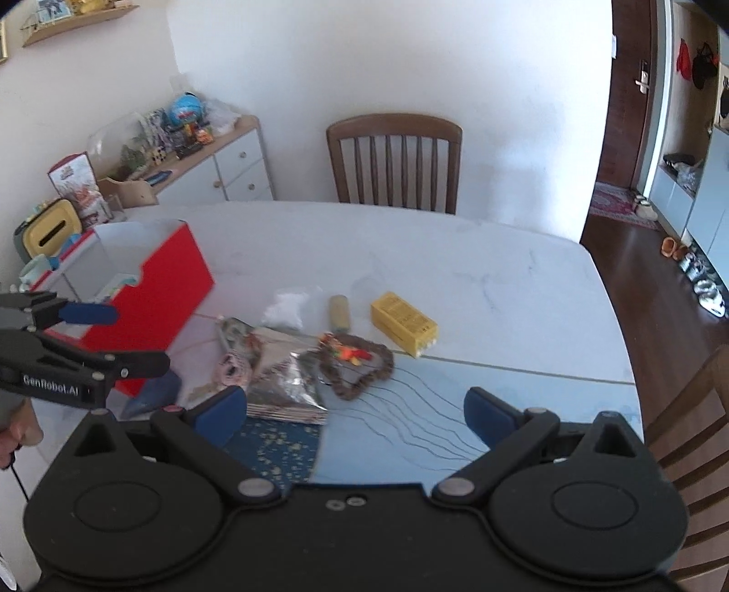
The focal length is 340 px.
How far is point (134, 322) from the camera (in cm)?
32.7
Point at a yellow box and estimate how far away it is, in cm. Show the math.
Location: (401, 321)
Endpoints: (376, 300), (430, 345)
Apparent size = sqrt((430 - 376)^2 + (345 - 300)^2) = 70 px
Physical size: about 7.4 cm
Depth = focal length * physical size / apparent size = 340 * 7.4 / 70 = 35.9 cm
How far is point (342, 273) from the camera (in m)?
0.451
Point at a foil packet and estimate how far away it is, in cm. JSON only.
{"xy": [282, 391], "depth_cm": 29.7}
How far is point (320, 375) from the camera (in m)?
0.313
